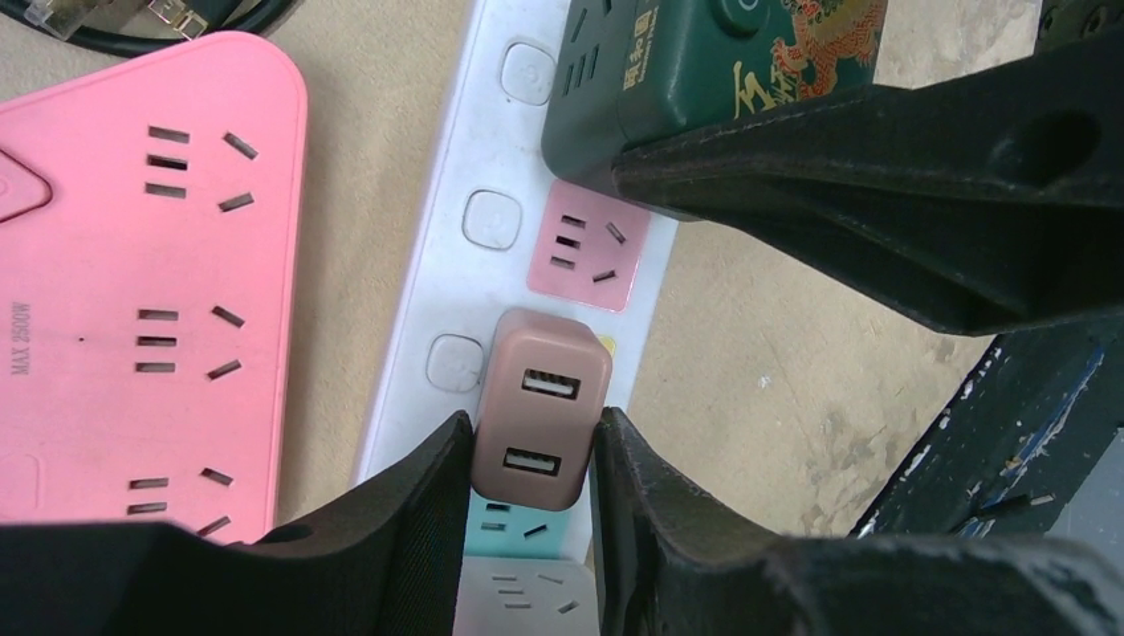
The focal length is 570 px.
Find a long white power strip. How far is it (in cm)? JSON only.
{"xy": [477, 248], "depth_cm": 15.7}
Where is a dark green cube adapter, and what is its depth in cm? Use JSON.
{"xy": [672, 65], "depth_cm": 10.3}
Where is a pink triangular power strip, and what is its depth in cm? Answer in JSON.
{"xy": [146, 261], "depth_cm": 13.0}
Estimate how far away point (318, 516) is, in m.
0.08
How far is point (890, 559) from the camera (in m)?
0.03
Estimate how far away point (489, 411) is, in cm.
12.3
